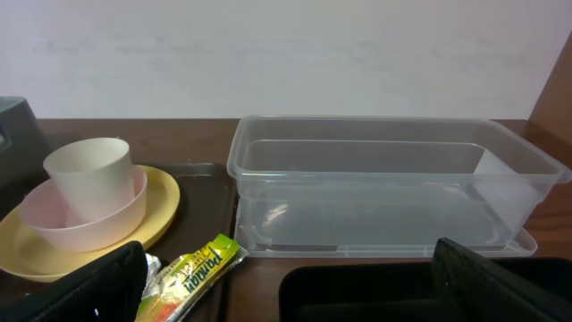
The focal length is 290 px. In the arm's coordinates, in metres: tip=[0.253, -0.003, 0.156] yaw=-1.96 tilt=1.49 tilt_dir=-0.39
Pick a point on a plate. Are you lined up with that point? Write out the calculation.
Plate: at (32, 260)
Spot straight below the gripper: below the picture
Error right in the picture ≈ -0.248 m
Error up in the picture ≈ 0.132 m
Picture right, in the arm's axes = (cos(yaw), sin(yaw)) = (cos(-1.96), sin(-1.96)) = (-0.379, -0.925)
Picture up, in the arm's axes = (-sin(yaw), cos(yaw)) = (0.925, -0.379)
Move = error right × picture right + error up × picture up = -0.248 × (-0.379, -0.925) + 0.132 × (0.925, -0.379) = (0.216, 0.179) m
Target = tip + move = (0.253, -0.003) + (0.216, 0.179) = (0.469, 0.176) m
Length of the move = √(0.216² + 0.179²) = 0.281 m
Lined up (within 0.02 m)? 0.281 ≥ 0.02, so no
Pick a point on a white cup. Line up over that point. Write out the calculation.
White cup: at (92, 196)
Spot straight below the gripper: below the picture
Error right in the picture ≈ -0.188 m
Error up in the picture ≈ 0.162 m
Picture right, in the arm's axes = (cos(yaw), sin(yaw)) = (cos(-1.96), sin(-1.96)) = (-0.379, -0.925)
Picture up, in the arm's axes = (-sin(yaw), cos(yaw)) = (0.925, -0.379)
Move = error right × picture right + error up × picture up = -0.188 × (-0.379, -0.925) + 0.162 × (0.925, -0.379) = (0.221, 0.113) m
Target = tip + move = (0.253, -0.003) + (0.221, 0.113) = (0.474, 0.110) m
Length of the move = √(0.221² + 0.113²) = 0.248 m
Lined up before the move (within 0.02 m)? 0.248 ≥ 0.02, so no
